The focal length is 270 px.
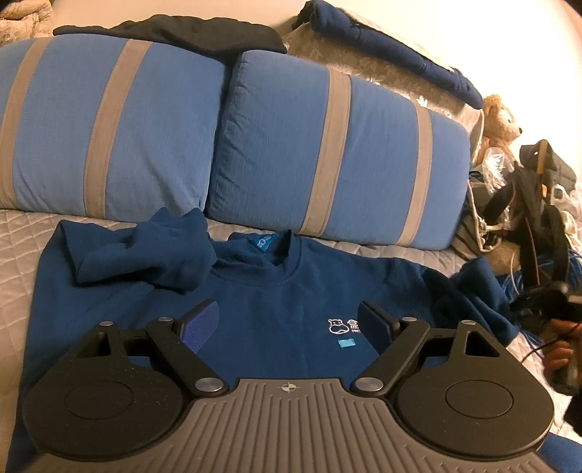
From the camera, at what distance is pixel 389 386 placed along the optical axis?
0.059 m

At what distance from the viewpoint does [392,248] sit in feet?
1.711

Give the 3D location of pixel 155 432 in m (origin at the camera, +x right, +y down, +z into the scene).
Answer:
(-0.028, 0.039, 0.041)

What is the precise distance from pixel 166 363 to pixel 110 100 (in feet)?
1.330

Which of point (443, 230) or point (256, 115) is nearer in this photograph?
point (256, 115)

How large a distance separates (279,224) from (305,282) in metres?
0.130

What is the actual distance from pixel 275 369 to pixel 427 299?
10.56 inches

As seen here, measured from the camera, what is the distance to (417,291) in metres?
0.387

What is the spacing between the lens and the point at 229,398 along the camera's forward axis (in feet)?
0.181

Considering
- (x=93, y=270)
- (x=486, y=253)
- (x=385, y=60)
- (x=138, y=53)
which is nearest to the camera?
(x=93, y=270)

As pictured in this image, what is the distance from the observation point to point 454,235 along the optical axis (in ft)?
1.924

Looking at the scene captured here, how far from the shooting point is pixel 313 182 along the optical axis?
0.437m

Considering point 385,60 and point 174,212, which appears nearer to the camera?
point 174,212

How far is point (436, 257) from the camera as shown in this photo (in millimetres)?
560

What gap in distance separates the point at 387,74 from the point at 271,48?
298 mm

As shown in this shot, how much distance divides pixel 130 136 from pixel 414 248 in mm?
587

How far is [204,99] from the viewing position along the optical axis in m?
0.372

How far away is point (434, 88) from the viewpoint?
53.9 cm

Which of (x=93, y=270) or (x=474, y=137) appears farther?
(x=474, y=137)

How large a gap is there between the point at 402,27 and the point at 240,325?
0.945 meters

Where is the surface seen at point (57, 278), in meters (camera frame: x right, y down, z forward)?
(-0.250, 0.038, 0.211)

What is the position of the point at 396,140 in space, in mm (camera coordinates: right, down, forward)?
(205, -196, 459)

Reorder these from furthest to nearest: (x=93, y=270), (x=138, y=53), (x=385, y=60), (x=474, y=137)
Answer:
(x=474, y=137), (x=385, y=60), (x=138, y=53), (x=93, y=270)
